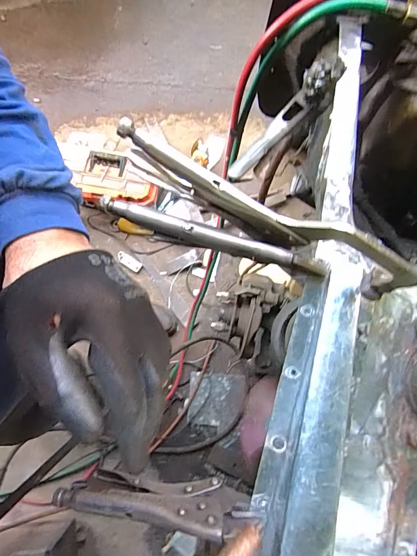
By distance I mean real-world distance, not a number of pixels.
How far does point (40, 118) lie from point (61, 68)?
5.452 feet

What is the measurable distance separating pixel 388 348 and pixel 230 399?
41.48 inches

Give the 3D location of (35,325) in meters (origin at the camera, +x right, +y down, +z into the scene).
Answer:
(-0.101, 0.027, 0.200)

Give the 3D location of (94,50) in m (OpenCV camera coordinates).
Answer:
(-0.554, -1.103, 1.601)

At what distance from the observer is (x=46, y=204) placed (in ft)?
0.813

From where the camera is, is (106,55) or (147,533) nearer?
(147,533)

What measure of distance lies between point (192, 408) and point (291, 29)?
1199 millimetres

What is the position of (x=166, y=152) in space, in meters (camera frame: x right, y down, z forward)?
(-0.034, -0.101, 0.271)

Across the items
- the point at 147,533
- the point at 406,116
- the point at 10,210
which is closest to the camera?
the point at 10,210

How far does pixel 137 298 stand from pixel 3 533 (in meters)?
1.316

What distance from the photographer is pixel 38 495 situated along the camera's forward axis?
1.263m

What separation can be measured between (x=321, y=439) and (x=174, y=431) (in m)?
1.105

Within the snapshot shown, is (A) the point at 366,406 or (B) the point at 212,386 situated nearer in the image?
(A) the point at 366,406

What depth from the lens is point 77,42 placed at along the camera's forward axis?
1632 millimetres

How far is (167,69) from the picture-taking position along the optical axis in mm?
1631

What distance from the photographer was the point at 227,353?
1.332 m

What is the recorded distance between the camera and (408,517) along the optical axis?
1.051 ft

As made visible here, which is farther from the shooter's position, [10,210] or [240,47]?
[240,47]

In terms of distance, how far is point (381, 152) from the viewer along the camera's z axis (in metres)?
0.534

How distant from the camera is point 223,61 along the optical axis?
5.282ft

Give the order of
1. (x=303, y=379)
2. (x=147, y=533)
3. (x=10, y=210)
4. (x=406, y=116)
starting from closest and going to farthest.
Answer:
(x=10, y=210)
(x=303, y=379)
(x=406, y=116)
(x=147, y=533)

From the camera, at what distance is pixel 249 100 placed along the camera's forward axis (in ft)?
1.771

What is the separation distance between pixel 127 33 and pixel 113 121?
584mm
